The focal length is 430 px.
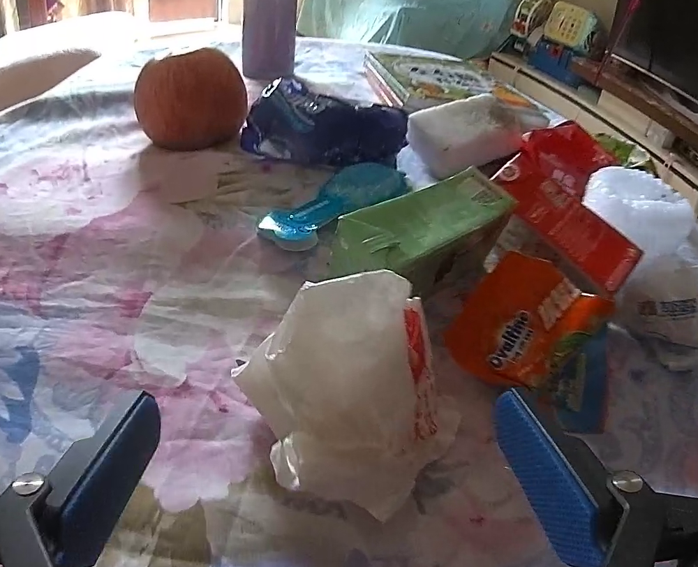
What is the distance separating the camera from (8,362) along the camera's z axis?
16.9 cm

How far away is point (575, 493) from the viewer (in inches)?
2.69

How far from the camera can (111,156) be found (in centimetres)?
30.2

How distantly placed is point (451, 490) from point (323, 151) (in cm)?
21.0

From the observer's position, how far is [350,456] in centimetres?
13.0

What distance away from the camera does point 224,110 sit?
0.971 ft

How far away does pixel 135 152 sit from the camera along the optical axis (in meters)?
0.308

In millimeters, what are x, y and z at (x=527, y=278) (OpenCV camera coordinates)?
(77, -2, 176)

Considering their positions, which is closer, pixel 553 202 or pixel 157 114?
pixel 553 202

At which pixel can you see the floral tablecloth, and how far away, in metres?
(58, 241), 0.232 metres

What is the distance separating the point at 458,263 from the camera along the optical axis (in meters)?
0.213

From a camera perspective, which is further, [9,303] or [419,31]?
[419,31]

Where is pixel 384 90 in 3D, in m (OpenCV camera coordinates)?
(0.038, -0.195, 0.410)

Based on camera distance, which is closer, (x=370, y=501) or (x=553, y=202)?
(x=370, y=501)

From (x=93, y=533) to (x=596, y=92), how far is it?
5.763 feet

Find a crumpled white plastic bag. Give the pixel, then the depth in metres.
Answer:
(359, 388), 0.123 metres

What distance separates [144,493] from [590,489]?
0.150 metres

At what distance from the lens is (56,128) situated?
34.5cm
